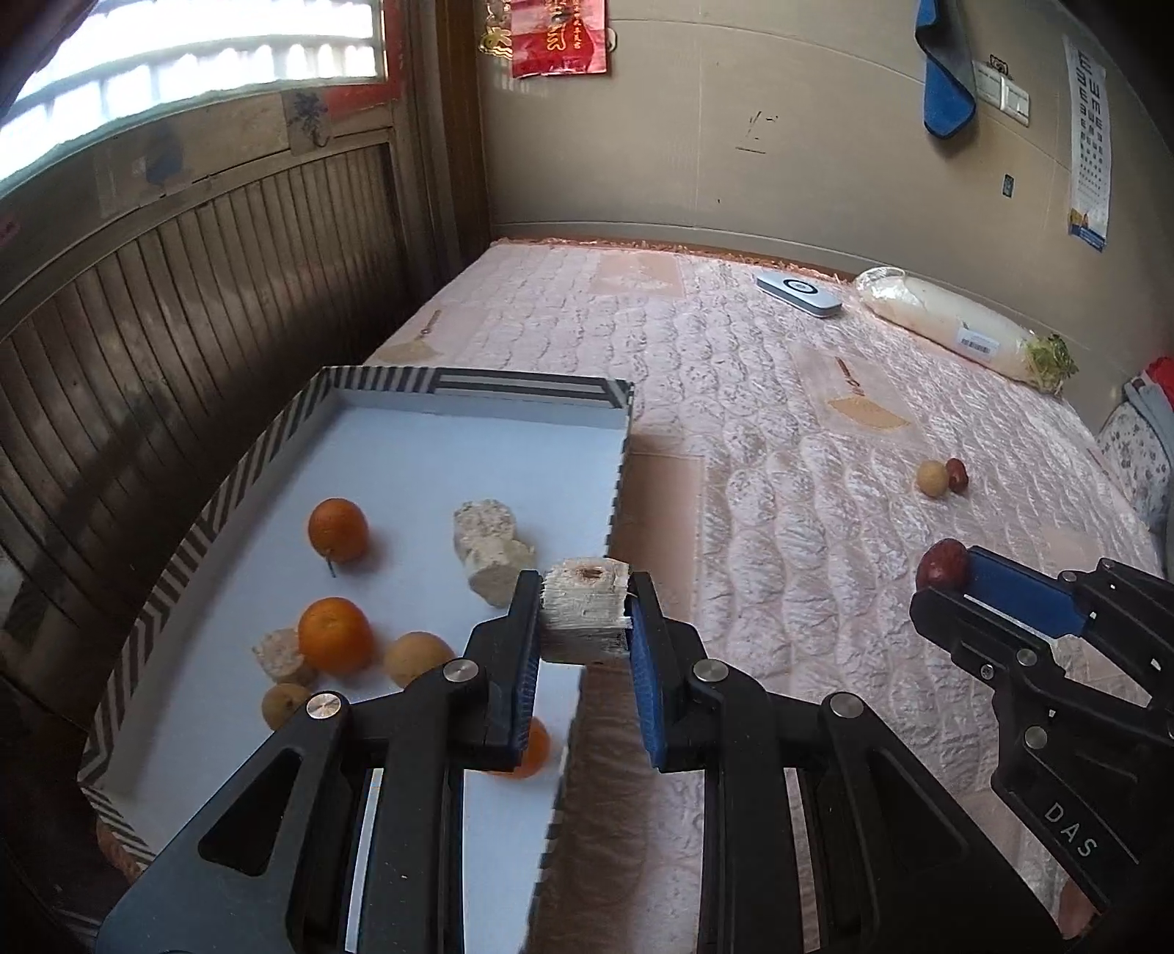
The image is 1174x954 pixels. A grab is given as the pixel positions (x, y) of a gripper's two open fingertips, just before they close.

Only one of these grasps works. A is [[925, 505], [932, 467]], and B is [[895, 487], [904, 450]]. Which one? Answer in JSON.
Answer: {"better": "A", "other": "misses"}

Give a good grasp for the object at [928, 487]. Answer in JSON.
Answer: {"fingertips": [[904, 462], [955, 506]]}

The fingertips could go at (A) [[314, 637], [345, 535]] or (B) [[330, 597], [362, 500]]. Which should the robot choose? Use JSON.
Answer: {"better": "B", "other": "finger_hits_object"}

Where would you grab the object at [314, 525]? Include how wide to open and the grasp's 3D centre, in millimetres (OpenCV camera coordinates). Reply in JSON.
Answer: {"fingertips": [[307, 572], [387, 518]], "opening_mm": 53, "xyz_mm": [-121, 34, 210]}

